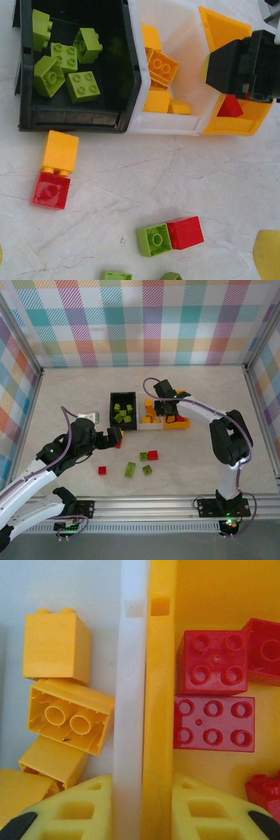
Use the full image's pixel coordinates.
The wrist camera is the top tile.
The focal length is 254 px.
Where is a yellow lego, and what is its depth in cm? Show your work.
Position in the image: (59, 152)
Edges: (57, 170), (64, 133)
Size in the image = sqrt((64 - 57)**2 + (170 - 133)**2) = 38 px
Physical size ~ 3.9 cm
Depth = focal length * physical size / size in the image = 254 * 3.9 / 38 = 26.1 cm
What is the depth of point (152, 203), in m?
0.327
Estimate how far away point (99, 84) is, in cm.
33.0
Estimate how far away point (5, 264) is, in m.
0.234
